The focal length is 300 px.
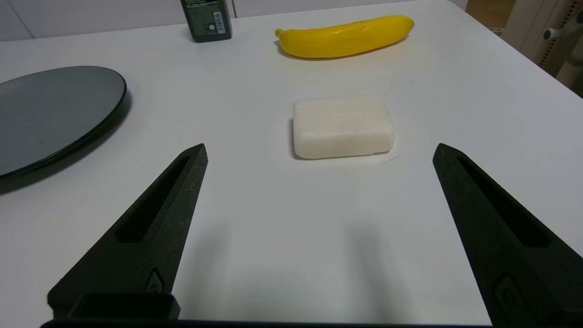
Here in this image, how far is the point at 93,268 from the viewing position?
7.6cm

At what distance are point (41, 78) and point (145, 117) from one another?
0.199 metres

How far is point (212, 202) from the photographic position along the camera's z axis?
25.7cm

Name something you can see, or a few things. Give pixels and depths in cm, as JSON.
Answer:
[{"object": "white soap bar", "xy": [343, 125], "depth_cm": 26.8}]

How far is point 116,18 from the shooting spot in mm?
583

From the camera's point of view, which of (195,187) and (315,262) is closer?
(195,187)

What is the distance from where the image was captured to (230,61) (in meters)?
0.452

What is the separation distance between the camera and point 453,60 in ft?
1.309

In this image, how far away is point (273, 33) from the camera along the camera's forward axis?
0.517 meters

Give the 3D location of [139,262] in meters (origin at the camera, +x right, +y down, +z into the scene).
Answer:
(-0.042, 0.025, 0.079)

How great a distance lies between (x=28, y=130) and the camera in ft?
1.122

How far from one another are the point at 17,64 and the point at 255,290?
619 millimetres

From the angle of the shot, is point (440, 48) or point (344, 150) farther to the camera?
point (440, 48)

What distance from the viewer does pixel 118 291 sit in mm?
71

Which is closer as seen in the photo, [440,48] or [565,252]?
[565,252]

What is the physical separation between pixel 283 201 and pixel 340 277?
7.9 cm

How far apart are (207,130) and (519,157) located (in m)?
0.307

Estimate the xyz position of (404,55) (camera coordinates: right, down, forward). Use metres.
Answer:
(0.157, -0.160, 0.420)
